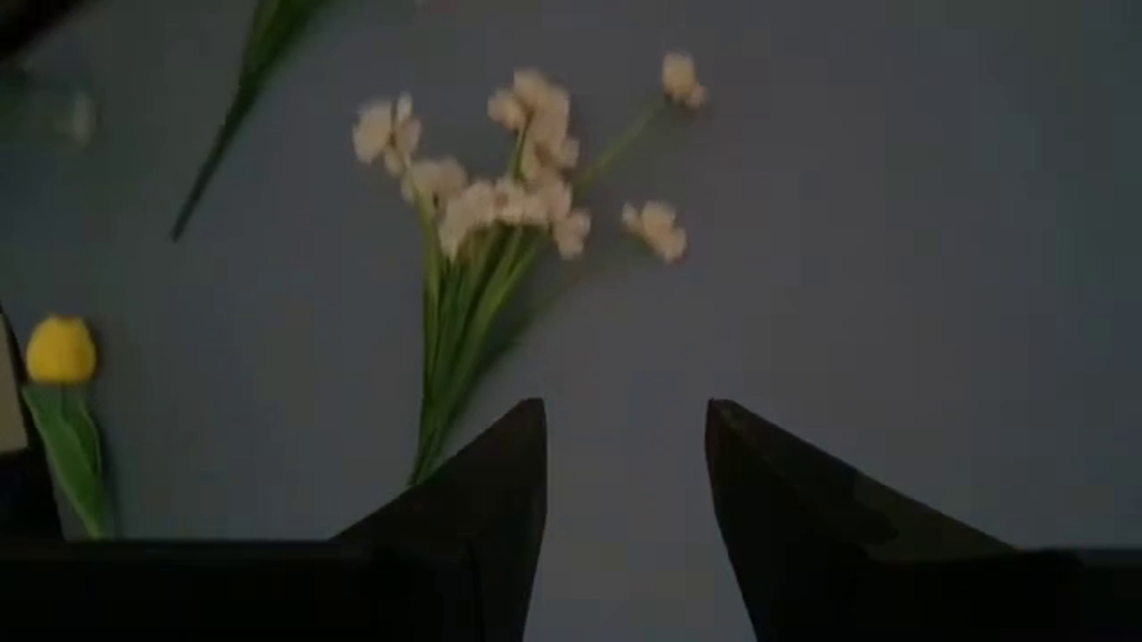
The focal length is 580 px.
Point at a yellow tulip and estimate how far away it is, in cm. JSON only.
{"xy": [61, 346], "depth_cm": 38.7}
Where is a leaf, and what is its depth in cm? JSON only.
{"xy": [61, 416], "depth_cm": 39.3}
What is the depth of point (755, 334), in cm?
26.8
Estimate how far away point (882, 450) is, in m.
0.25
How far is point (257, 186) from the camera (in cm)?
36.9
